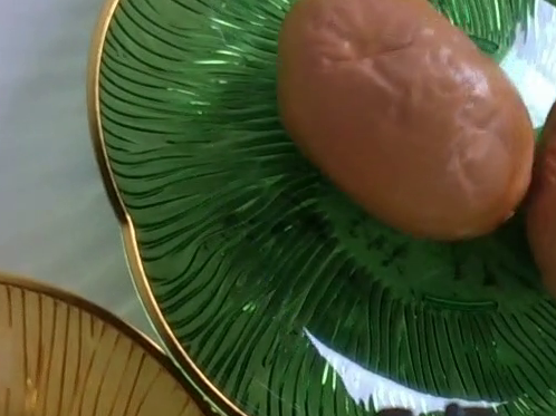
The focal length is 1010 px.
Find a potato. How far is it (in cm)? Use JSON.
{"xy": [402, 108], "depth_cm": 26.5}
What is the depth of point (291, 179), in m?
0.326
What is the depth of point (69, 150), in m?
0.318
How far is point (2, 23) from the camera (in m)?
0.324
